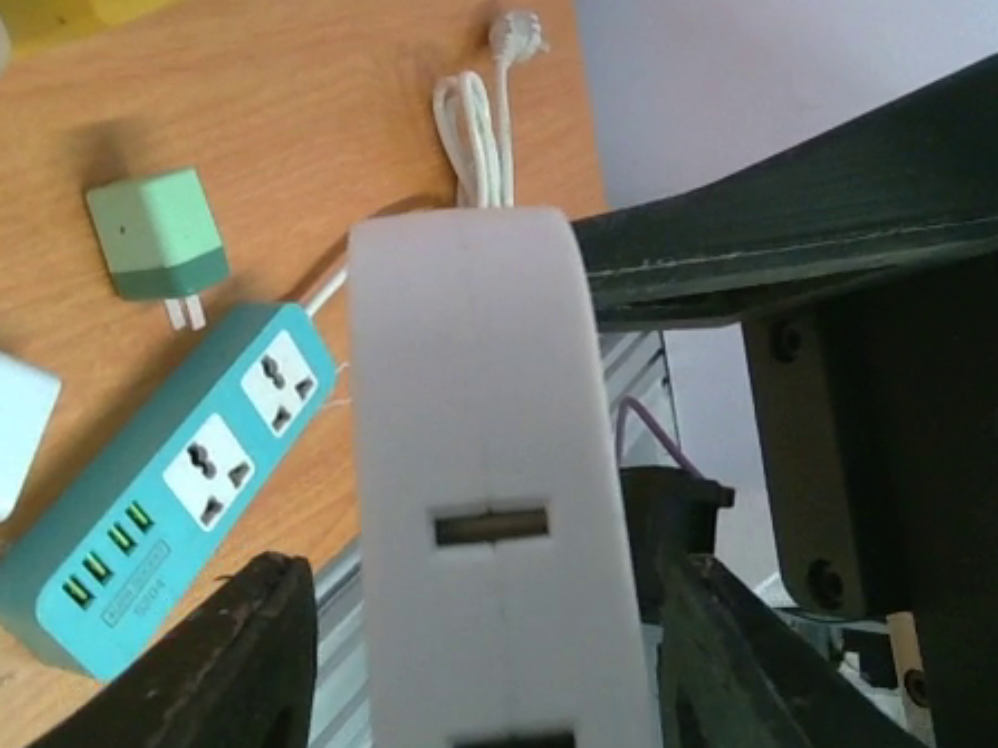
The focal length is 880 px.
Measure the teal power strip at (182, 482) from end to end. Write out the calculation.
True size ≈ 15.9 cm
Edge pixels: (32, 648), (317, 334)
Apparent size = √((317 - 32)² + (648 - 334)²) = 424 px
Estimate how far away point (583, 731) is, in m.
0.069
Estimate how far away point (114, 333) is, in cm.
33.5
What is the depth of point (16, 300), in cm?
30.2
